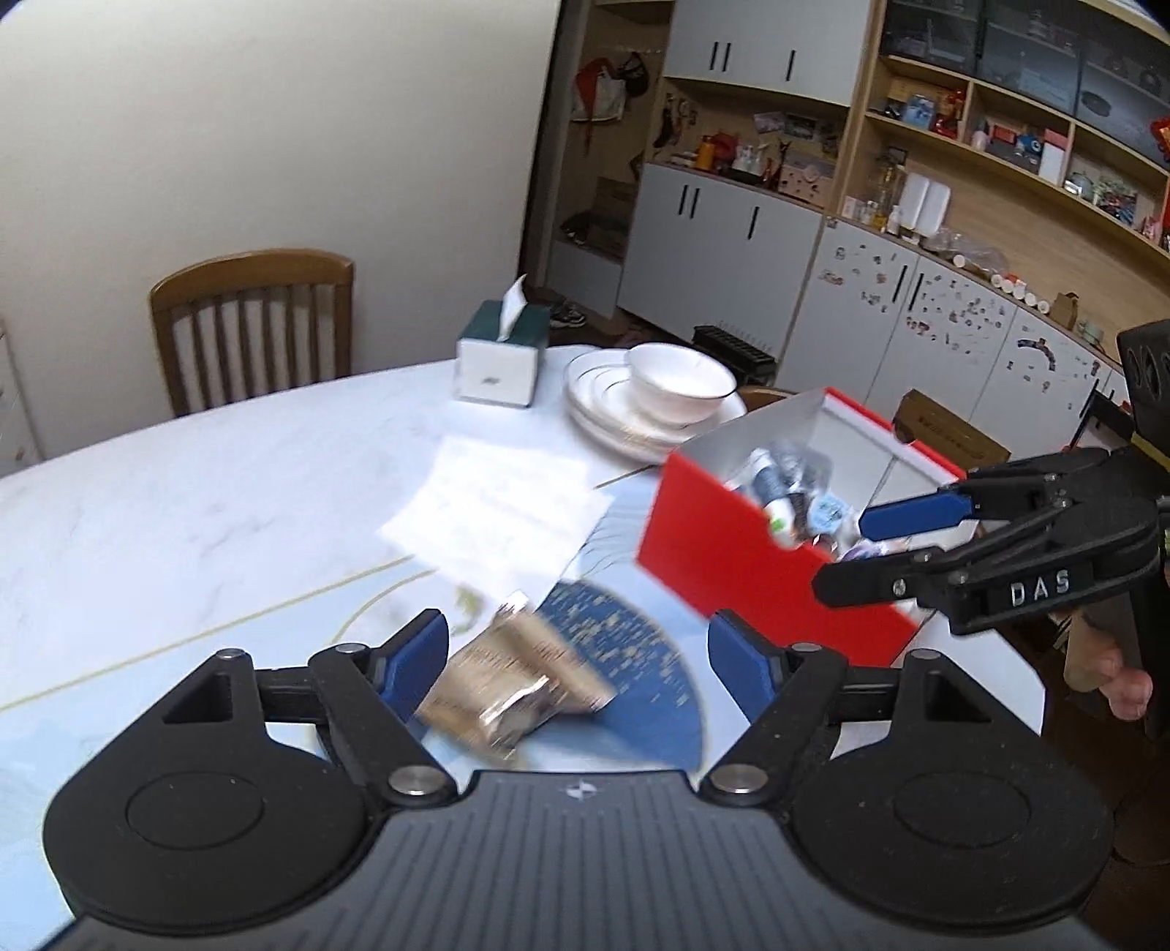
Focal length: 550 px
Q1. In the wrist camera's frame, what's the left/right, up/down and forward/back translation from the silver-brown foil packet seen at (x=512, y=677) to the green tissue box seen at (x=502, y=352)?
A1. Left 4.6 centimeters / up 24.6 centimeters / forward 28.2 centimeters

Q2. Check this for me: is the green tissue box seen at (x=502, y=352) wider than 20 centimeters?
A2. No

